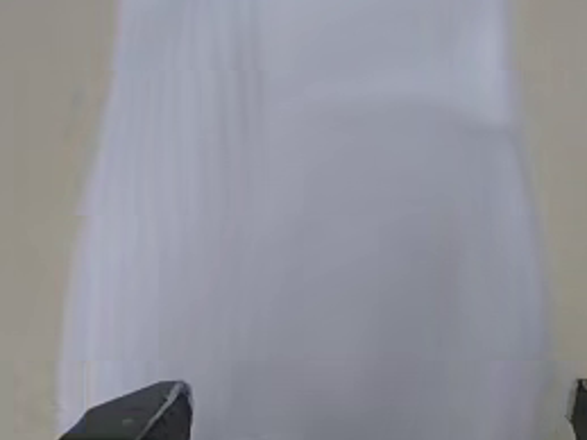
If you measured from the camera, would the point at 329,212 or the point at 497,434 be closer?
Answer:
The point at 497,434.
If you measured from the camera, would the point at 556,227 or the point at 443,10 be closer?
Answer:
The point at 556,227.
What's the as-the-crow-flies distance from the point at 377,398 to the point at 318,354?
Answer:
About 1.3 centimetres.
